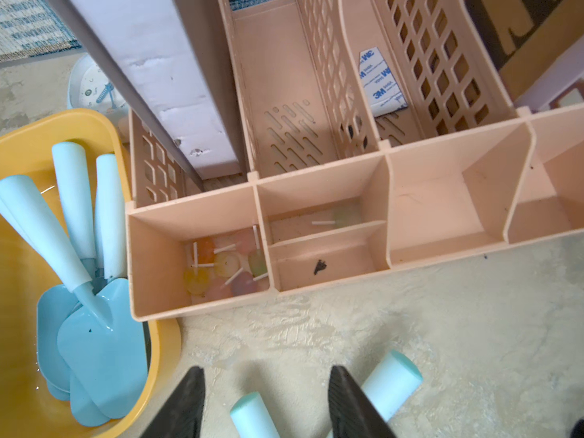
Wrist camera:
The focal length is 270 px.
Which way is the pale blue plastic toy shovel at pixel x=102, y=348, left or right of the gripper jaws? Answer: Should be left.
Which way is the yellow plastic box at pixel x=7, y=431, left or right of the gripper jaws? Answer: Should be left.
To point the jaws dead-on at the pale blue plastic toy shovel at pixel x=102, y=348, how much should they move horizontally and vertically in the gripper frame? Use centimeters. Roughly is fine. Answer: Move 13 cm to the left and 8 cm down.
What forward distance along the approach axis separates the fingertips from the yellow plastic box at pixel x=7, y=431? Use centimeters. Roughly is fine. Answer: Something like 5 cm.
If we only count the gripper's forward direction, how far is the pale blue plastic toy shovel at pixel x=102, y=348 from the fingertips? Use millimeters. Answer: 91 mm from the fingertips.
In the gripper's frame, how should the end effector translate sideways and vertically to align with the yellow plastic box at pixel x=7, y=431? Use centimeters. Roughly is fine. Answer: To line the gripper up with the yellow plastic box at pixel x=7, y=431 in its own frame, it should move 19 cm to the left and 12 cm down.
